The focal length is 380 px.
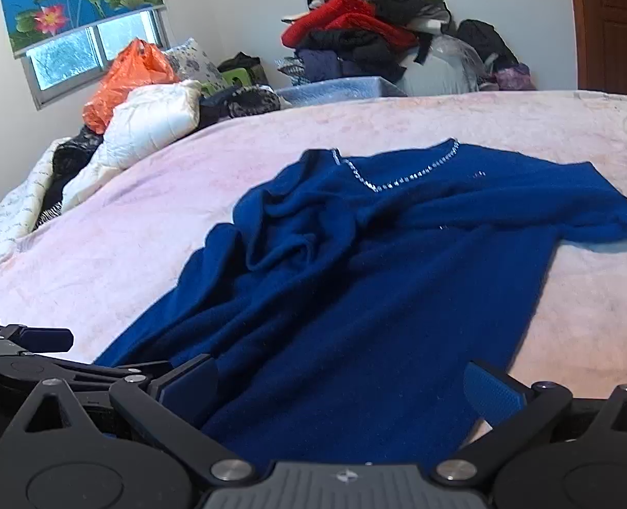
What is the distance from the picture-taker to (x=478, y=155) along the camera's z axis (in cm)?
46.1

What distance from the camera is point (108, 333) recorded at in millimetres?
359

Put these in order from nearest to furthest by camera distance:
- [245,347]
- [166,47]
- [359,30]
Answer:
1. [245,347]
2. [359,30]
3. [166,47]

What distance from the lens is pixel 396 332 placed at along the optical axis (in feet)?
0.856

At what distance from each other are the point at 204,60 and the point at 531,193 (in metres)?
2.605

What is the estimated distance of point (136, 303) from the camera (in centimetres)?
38.8

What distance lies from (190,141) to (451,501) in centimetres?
99.2

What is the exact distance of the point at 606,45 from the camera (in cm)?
148.7

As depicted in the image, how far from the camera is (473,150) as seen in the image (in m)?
0.476

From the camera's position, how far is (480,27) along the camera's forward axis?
5.855 ft

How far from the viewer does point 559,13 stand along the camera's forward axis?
1.570 metres

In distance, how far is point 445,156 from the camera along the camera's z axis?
1.563ft

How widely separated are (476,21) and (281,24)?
1421mm

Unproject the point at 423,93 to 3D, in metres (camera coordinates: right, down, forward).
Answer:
(0.550, -0.834, 1.791)

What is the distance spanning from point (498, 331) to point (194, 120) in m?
0.952

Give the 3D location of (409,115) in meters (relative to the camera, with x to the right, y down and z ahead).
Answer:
(0.182, -0.272, 0.693)

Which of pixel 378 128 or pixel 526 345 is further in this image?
pixel 378 128

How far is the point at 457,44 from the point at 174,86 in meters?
1.476

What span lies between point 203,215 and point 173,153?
1.447 feet

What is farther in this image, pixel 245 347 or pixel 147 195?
pixel 147 195

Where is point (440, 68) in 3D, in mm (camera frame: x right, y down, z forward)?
(638, -972, 1736)

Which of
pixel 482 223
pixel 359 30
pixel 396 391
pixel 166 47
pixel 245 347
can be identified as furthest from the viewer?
pixel 166 47

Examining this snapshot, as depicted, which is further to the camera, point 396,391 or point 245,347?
point 245,347
